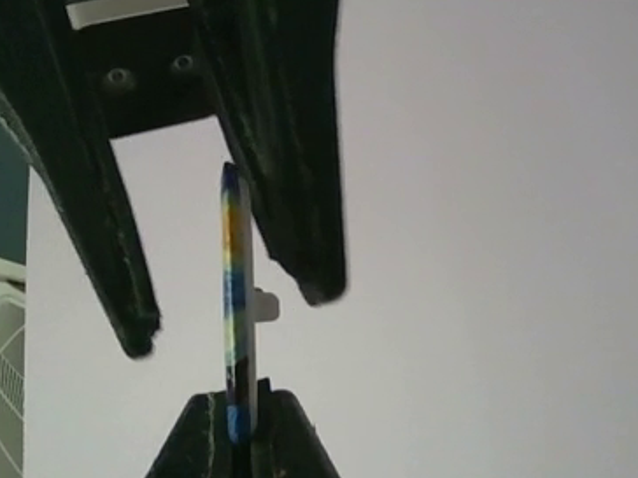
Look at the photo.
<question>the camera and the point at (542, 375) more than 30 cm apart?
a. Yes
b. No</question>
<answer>a. Yes</answer>
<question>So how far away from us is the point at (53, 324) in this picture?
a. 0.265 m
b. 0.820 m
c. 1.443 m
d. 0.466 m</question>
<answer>b. 0.820 m</answer>
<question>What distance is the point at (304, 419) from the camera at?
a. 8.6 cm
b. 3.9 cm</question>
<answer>a. 8.6 cm</answer>
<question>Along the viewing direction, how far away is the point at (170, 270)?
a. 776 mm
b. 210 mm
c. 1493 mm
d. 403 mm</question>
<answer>a. 776 mm</answer>
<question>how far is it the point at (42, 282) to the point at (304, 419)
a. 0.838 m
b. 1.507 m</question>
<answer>a. 0.838 m</answer>
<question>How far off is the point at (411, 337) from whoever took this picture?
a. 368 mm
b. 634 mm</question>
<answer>b. 634 mm</answer>
